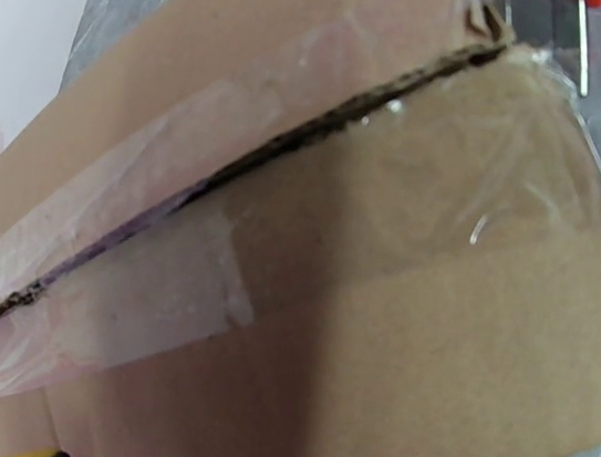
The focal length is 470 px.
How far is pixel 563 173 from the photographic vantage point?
0.057 m

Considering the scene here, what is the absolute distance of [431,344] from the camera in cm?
6.2

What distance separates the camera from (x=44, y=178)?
0.113 meters

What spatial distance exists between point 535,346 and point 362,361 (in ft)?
0.084

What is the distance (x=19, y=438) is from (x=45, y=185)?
76 mm

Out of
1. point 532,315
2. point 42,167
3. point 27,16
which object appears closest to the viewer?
point 532,315

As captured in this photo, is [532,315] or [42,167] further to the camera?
[42,167]

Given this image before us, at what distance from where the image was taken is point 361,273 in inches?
2.71

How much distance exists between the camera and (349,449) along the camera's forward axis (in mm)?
65

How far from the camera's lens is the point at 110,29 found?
0.447 m

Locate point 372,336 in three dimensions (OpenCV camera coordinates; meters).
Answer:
(0.011, 0.016, 0.067)

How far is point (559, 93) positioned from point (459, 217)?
0.025 metres

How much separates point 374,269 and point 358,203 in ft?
0.034

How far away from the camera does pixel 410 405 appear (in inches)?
2.45

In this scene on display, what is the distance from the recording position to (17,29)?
0.418 metres

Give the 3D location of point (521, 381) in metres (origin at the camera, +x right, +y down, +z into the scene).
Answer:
(0.030, 0.020, 0.055)

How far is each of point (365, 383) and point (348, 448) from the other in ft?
0.036

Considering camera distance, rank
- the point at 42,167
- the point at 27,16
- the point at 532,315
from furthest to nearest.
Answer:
the point at 27,16 → the point at 42,167 → the point at 532,315

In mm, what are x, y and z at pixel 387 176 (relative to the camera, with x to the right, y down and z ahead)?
(13, -8, 69)

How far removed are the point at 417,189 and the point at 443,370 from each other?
26mm

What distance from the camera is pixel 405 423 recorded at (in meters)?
0.062

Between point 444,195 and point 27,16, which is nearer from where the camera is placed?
point 444,195

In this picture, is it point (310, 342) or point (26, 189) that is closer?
point (310, 342)
